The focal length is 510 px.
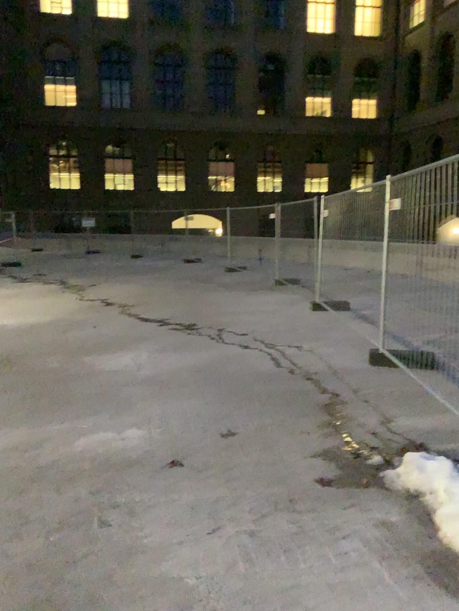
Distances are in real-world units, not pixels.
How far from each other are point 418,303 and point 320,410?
125 centimetres

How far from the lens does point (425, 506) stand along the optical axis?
2611mm

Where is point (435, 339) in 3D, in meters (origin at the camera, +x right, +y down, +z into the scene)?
(1.68, 0.33, 4.12)

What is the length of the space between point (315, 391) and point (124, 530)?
246 centimetres

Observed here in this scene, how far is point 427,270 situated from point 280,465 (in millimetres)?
2151

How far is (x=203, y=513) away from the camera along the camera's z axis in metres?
2.59

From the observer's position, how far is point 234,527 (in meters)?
2.47

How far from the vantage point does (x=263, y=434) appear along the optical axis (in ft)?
11.8

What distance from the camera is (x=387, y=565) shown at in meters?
2.18

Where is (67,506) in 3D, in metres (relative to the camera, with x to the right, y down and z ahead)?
(-0.85, 1.09, 2.65)

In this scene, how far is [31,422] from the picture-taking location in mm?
3824

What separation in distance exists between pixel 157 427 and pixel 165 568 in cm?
158

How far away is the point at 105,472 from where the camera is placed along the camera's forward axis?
9.91 feet

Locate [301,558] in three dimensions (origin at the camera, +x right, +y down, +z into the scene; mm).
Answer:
(321, 1150, 2236)

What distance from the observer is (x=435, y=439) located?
11.3 ft

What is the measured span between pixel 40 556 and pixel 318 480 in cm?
152

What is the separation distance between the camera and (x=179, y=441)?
3.48 meters
